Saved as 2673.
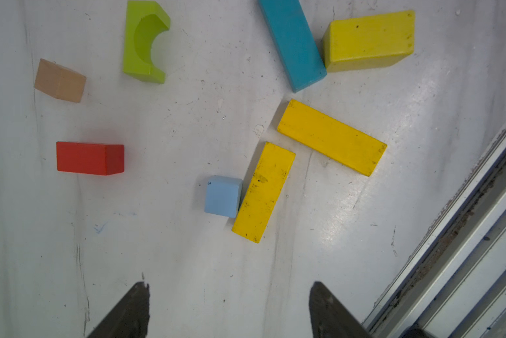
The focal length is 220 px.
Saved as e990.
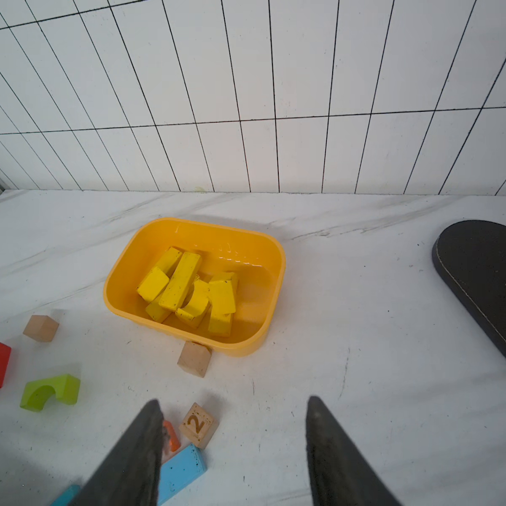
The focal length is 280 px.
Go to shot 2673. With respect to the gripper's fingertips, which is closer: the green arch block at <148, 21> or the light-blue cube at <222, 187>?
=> the light-blue cube
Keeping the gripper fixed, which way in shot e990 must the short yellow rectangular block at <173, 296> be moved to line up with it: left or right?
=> right
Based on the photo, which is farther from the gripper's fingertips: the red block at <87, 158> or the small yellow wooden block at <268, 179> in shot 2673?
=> the red block
